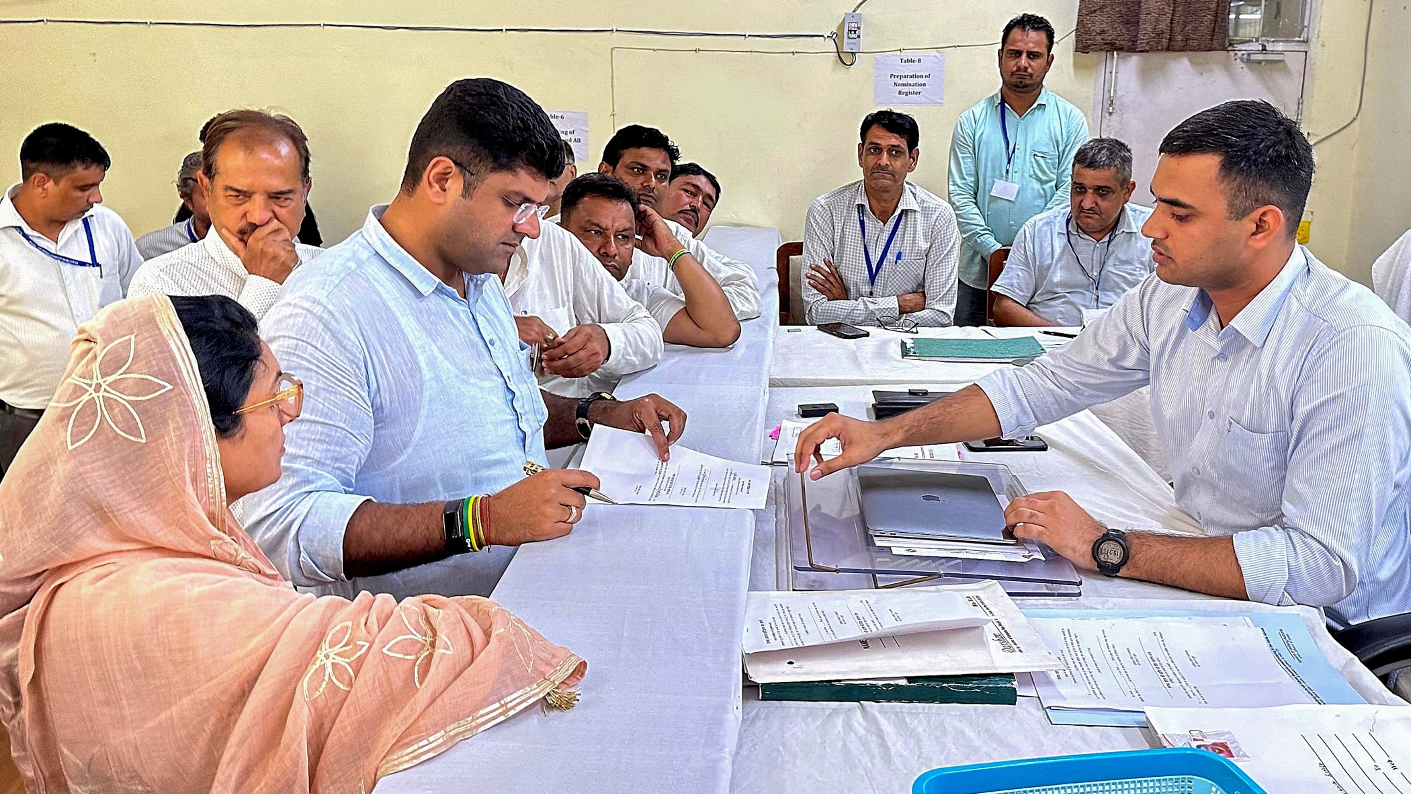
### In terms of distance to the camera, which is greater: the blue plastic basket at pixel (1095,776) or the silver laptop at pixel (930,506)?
the silver laptop

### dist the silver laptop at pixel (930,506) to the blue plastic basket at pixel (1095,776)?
roughly 66.1 cm

